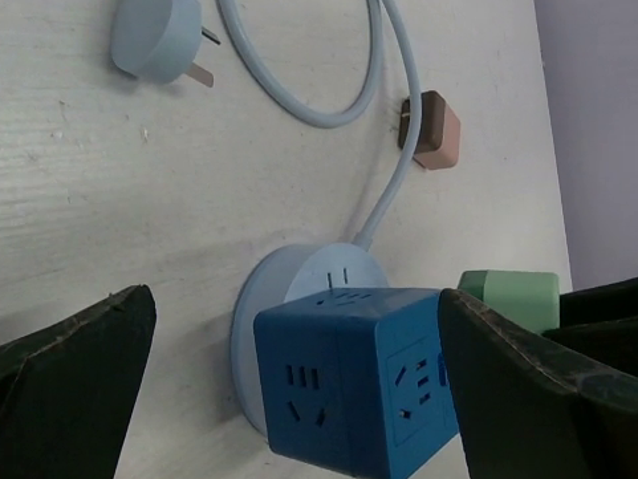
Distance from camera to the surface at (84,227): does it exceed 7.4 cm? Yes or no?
yes
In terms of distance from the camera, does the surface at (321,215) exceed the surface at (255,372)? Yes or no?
yes
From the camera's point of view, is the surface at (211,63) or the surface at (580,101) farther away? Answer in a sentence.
Depth comparison of the surface at (580,101) and the surface at (211,63): the farther is the surface at (580,101).
